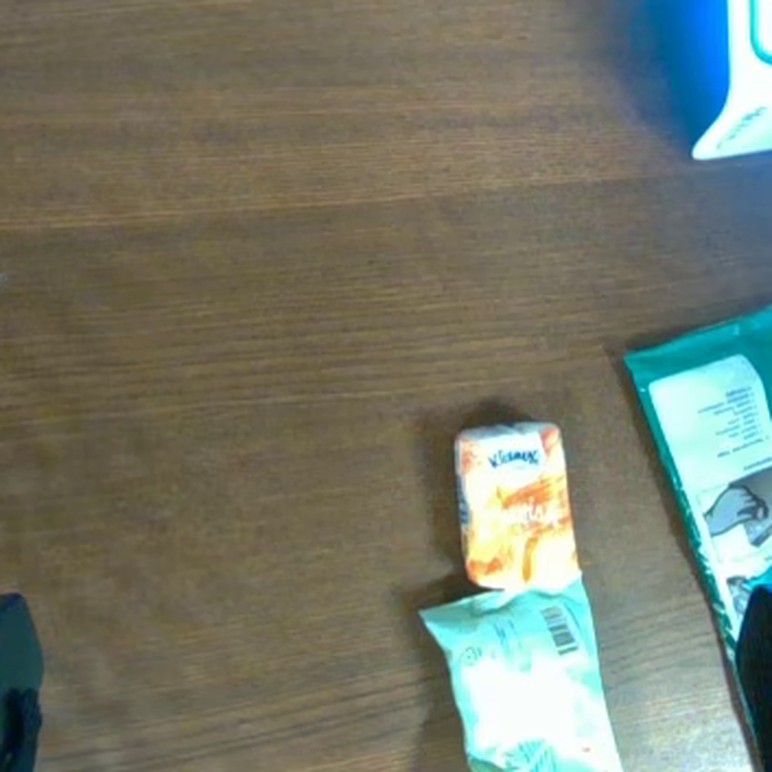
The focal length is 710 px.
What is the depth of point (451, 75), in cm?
39.4
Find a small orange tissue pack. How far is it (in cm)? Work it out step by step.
Position in the image: (510, 458)
Edges: (504, 427), (524, 588)
Apparent size = sqrt((524 - 504)^2 + (588 - 427)^2) = 162 px
Physical size: about 7.9 cm
Distance from the camera = focal length * physical size / apparent size = 710 * 7.9 / 162 = 34.6 cm
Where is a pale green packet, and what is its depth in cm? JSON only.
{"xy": [757, 396], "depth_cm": 38.0}
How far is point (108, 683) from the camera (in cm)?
33.8
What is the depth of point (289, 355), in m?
0.37
